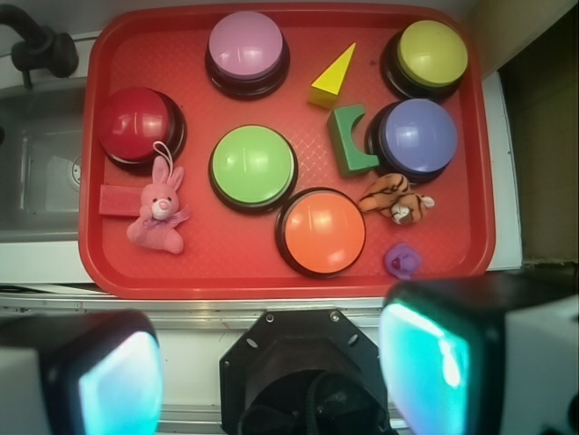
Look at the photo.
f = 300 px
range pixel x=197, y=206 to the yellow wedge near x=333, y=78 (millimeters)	179
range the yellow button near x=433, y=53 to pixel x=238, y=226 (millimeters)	250
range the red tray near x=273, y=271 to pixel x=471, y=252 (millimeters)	203
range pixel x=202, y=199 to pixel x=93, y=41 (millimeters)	224
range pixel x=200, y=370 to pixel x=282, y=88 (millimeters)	295
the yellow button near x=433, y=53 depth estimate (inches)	10.7
